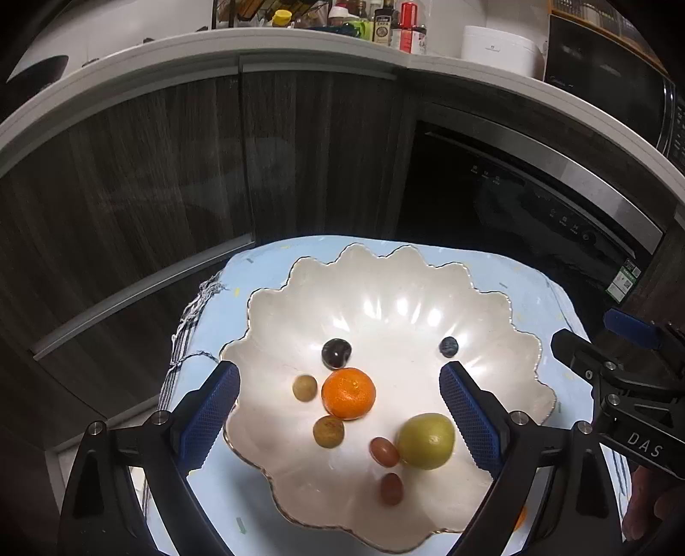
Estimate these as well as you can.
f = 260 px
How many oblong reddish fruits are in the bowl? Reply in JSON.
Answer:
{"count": 2}
Find the distance between the orange mandarin at (348, 394) and the camera. Answer in inches. Roughly is fine. Digits only.
Answer:
8
Depth order question: does the spot at (458, 439) come after the pearl-white scalloped bowl at (492, 300) going away from the camera?
Answer:
no
I'm trying to tell which is farther from the camera, the spot at (357, 72) or the spot at (338, 271).
Answer:
spot at (357, 72)
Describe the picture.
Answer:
A gripper reaches over a scalloped white bowl of assorted fruit on a light blue cloth, with dark kitchen cabinets and a cluttered counter behind.
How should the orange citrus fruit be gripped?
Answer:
Gently around its sides, without squeezing.
